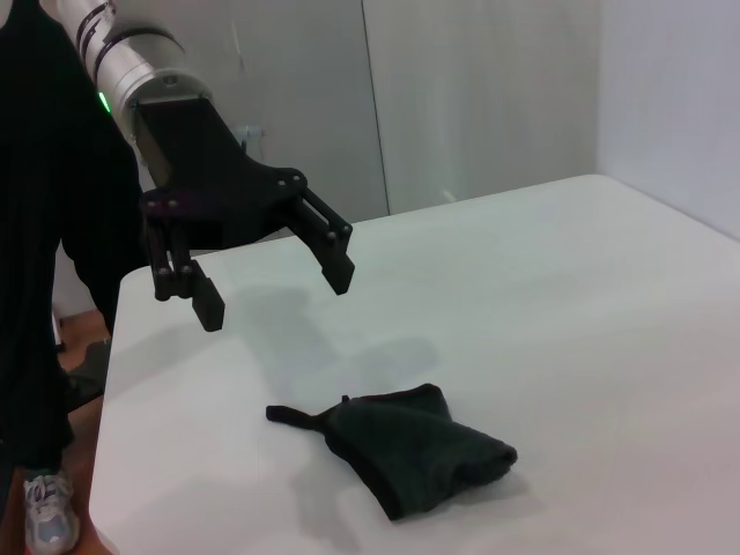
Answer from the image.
Give the pixel coordinates of a rag. -> x=405, y=452
is pixel x=5, y=375 closer than 1000 mm to the camera
True or false? -> False
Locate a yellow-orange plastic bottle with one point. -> I don't see a yellow-orange plastic bottle.
